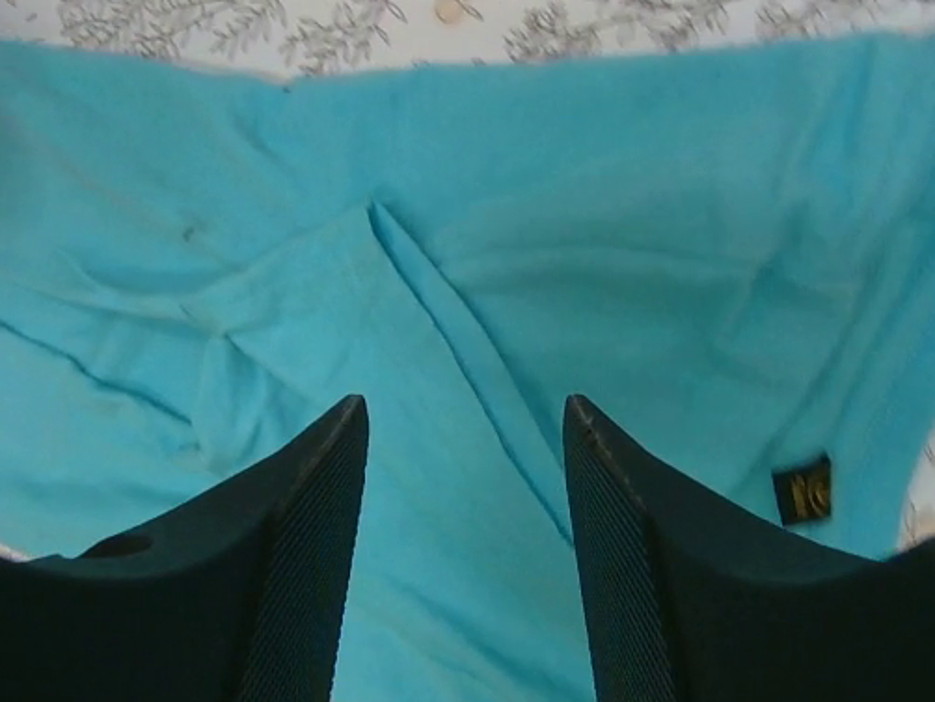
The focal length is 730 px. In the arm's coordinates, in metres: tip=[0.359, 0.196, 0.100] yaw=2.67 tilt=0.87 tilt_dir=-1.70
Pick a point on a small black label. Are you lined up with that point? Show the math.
Small black label: pixel (801, 486)
Spot straight below the gripper: (563, 364)
Error right in the image: about 0.068 m
Error up in the image: about -0.030 m
Image right, in the arm's axes = (cos(yaw), sin(yaw)) = (cos(2.67), sin(2.67)) = (-0.891, 0.454)
Image up, in the arm's axes = (-sin(yaw), cos(yaw)) = (-0.454, -0.891)
Move = error right * image right + error up * image up = 0.068 * (-0.891, 0.454) + (-0.030) * (-0.454, -0.891) = (-0.047, 0.058) m
Target = tip + move = (0.359, 0.196) + (-0.047, 0.058) = (0.312, 0.254) m
Distance to move = sqrt((-0.047)^2 + 0.058^2) = 0.075 m
Lined up (within 0.02 m)? 0.075 >= 0.02, so no
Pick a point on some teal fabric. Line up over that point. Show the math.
Teal fabric: pixel (757, 248)
Spot straight below the gripper: (563, 364)
Error right in the image: about 0.054 m
Error up in the image: about 0.034 m
Image right, in the arm's axes = (cos(yaw), sin(yaw)) = (cos(2.67), sin(2.67)) = (-0.891, 0.454)
Image up, in the arm's axes = (-sin(yaw), cos(yaw)) = (-0.454, -0.891)
Move = error right * image right + error up * image up = 0.054 * (-0.891, 0.454) + 0.034 * (-0.454, -0.891) = (-0.064, -0.006) m
Target = tip + move = (0.359, 0.196) + (-0.064, -0.006) = (0.295, 0.190) m
Distance to move = sqrt((-0.064)^2 + (-0.006)^2) = 0.064 m
Lined up before the move (within 0.02 m)? 0.064 >= 0.02, so no
